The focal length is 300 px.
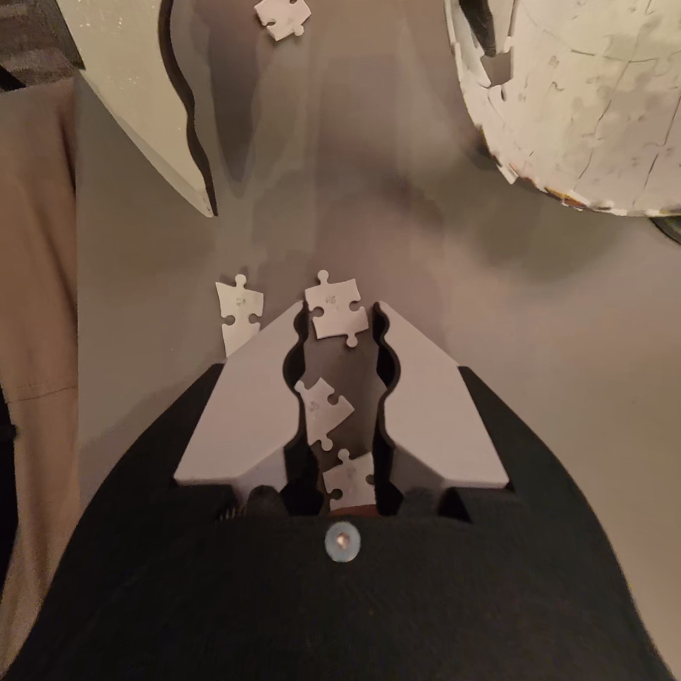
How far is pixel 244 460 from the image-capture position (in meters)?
0.067

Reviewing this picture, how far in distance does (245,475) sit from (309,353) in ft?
0.311

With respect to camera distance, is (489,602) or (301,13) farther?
(301,13)

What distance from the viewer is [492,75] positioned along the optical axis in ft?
0.462

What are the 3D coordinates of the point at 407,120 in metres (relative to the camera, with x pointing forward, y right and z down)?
(0.162, 0.036, -0.120)

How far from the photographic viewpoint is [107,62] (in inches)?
3.27

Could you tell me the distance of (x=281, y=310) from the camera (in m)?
0.159

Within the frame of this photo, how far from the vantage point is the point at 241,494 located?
2.53 inches

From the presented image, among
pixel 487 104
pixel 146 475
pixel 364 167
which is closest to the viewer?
pixel 146 475

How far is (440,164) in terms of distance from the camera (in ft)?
0.520

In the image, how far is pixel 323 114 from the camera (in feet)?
0.543

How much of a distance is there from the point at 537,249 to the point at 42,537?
30.9 centimetres

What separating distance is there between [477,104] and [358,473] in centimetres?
16.7

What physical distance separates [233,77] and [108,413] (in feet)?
0.655

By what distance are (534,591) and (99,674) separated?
0.059m

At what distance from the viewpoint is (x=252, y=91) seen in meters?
0.169

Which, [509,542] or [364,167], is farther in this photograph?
[364,167]

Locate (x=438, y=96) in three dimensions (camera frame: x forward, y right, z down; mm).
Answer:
(161, 53, -133)

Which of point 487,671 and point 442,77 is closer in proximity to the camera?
point 487,671

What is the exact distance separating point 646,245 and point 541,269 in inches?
2.02

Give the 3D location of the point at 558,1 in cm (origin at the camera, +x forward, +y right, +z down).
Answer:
(13.1, 9.7, -15.1)

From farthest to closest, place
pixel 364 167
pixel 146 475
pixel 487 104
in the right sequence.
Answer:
pixel 364 167
pixel 487 104
pixel 146 475

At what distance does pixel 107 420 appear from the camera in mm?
160
